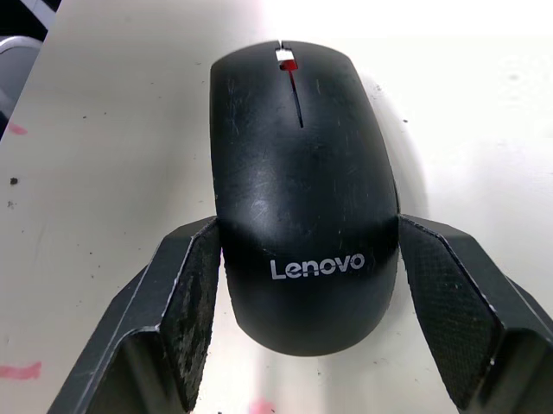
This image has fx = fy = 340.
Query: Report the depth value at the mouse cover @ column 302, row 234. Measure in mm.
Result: 87 millimetres
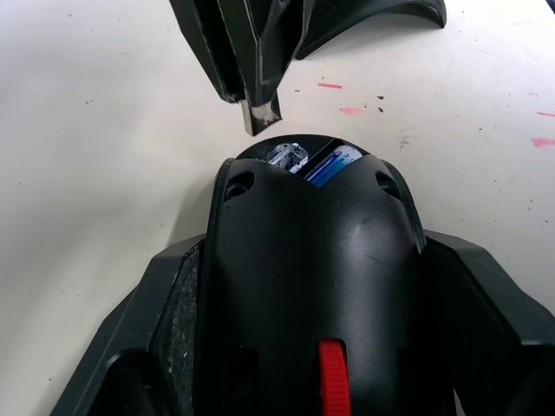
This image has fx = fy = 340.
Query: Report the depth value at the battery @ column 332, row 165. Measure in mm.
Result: 101 millimetres
